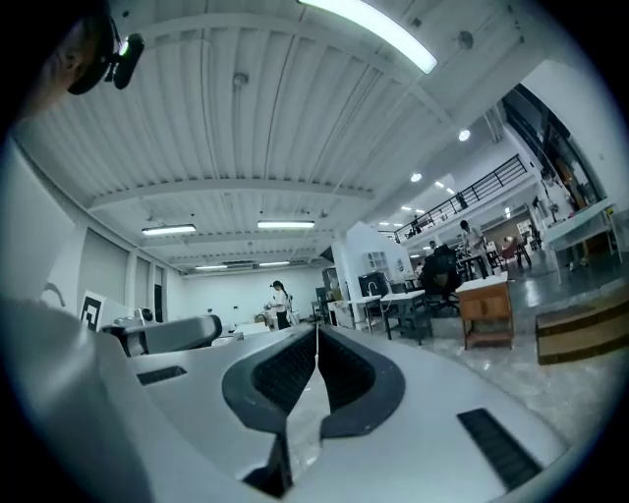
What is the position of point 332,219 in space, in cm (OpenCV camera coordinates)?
(37.4, -83.9, 377.6)

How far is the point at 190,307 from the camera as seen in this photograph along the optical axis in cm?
391.3

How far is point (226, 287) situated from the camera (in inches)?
178.24

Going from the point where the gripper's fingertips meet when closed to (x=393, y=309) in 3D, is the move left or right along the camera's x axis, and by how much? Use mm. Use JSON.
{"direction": "right", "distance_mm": 1509}

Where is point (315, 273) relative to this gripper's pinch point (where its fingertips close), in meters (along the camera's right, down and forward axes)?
(-0.073, 0.718, 5.094)

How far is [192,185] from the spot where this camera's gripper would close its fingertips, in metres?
2.533

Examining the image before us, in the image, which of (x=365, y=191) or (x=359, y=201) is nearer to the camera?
(x=365, y=191)

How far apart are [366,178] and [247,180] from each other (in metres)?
2.009

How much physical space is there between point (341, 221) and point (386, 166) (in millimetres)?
1936

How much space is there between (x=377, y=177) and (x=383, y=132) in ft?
3.285

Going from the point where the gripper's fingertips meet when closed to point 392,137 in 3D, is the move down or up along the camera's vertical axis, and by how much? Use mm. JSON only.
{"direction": "up", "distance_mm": 1665}

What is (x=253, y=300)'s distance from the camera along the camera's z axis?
4678 mm

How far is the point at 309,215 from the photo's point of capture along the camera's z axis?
11.161ft

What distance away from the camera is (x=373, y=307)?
332.3cm

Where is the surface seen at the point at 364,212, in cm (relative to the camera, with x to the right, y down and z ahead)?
(103.9, -89.0, 322.0)

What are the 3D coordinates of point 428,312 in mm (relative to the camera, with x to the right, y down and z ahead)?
(1817, 1003, 2003)

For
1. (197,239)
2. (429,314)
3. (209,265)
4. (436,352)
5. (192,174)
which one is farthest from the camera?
(209,265)

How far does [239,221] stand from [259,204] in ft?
2.519

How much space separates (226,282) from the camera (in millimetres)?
4570

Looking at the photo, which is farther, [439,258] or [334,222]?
[334,222]

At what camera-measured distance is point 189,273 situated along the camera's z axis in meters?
4.180

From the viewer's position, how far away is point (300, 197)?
8.890 feet

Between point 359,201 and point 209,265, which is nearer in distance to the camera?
point 359,201

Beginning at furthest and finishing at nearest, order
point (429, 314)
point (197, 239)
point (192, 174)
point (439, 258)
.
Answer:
point (197, 239) → point (439, 258) → point (429, 314) → point (192, 174)

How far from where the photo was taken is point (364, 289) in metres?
3.595

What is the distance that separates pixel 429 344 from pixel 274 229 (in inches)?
155.85

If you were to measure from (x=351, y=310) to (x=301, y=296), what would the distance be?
1899 millimetres
